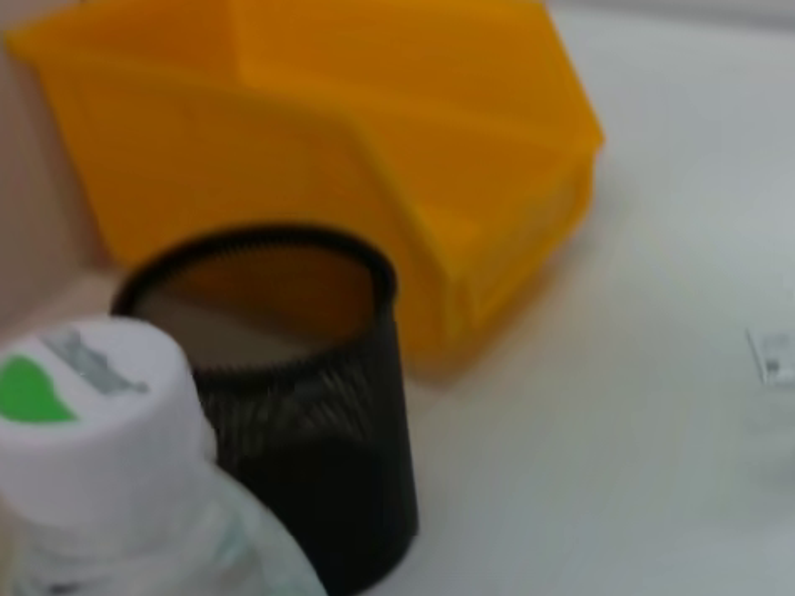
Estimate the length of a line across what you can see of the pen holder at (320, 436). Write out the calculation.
Physical size ≈ 11.8 cm
Edge pixels: (214, 234), (417, 523)
Size in pixels = √((417 − 214)² + (523 − 234)²) = 353 px
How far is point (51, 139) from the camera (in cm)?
46.1
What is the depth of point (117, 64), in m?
0.402
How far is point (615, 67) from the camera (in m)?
0.689
